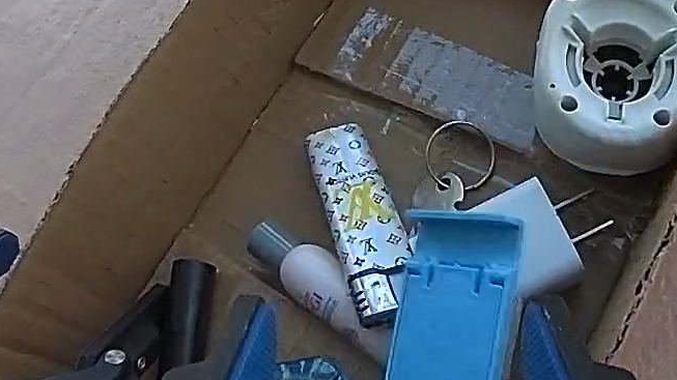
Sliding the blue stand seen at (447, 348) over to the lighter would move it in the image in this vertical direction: up.
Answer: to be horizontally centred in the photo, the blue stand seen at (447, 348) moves left.
